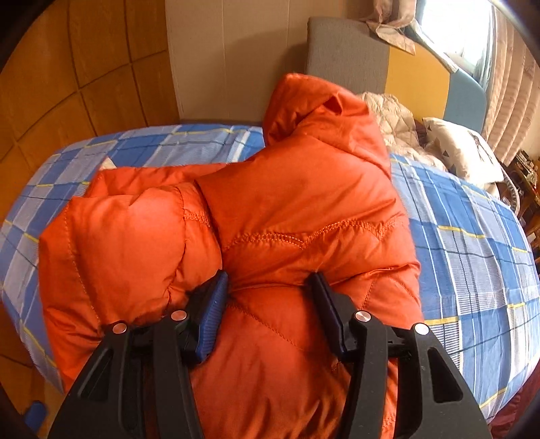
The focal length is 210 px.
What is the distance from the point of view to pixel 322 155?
0.12 meters

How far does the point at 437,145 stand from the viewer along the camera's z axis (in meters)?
0.61

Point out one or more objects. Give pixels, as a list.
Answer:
- blue checked sheet (473,243)
- grey headboard (347,50)

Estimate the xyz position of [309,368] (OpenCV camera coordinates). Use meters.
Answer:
(0.018, 0.066, 0.079)

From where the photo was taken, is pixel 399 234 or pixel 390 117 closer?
pixel 399 234

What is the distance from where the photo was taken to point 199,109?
1309 millimetres

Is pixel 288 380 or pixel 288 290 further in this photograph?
pixel 288 290

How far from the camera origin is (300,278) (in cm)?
11.1

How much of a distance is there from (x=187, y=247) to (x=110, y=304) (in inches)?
2.31

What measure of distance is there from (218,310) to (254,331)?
21 mm

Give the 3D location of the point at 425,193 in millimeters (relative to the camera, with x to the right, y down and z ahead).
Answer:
(291, -61, 310)

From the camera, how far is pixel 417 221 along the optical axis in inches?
10.56

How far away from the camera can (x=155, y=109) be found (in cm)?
104.9

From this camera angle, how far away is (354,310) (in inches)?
3.14

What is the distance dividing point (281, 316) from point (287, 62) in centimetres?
132.9

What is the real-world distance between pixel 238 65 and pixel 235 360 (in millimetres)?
1419

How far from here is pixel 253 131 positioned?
12.40 inches

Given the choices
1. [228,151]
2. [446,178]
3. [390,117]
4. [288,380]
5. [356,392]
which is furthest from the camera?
[390,117]
